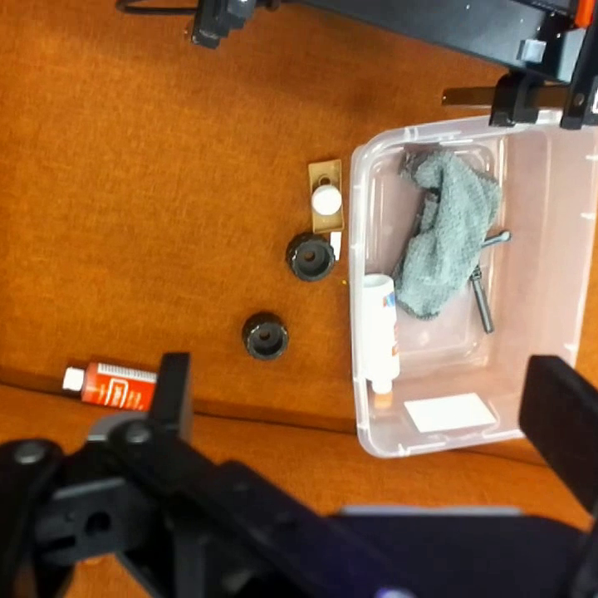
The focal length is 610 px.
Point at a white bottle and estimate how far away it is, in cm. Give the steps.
Location: (380, 327)
Edges: (379, 274), (383, 403)
Size in pixels = sqrt((383 - 379)^2 + (403 - 274)^2) = 129 px
Real size ≈ 16.7 cm
Depth = focal length * real size / size in pixels = 610 * 16.7 / 129 = 79.0 cm
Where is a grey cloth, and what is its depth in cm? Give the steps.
Location: (447, 232)
Edges: (443, 308), (453, 152)
Size in pixels = sqrt((453 - 443)^2 + (308 - 152)^2) = 156 px
Real size ≈ 20.4 cm
Depth = focal length * real size / size in pixels = 610 * 20.4 / 156 = 79.8 cm
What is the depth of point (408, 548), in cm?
8.9
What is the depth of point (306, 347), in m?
0.86
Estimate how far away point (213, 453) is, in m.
0.81
